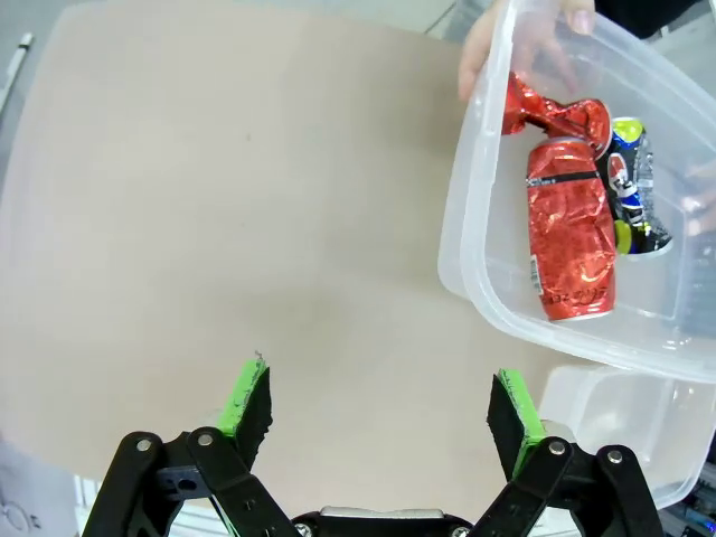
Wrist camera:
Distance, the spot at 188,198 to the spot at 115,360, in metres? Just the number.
0.167
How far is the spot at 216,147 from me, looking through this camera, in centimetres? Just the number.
35.4
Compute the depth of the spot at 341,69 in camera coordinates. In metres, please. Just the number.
0.378
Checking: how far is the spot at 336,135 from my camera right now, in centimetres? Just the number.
37.8
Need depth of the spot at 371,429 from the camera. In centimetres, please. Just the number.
38.2
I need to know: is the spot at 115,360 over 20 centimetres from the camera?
Yes
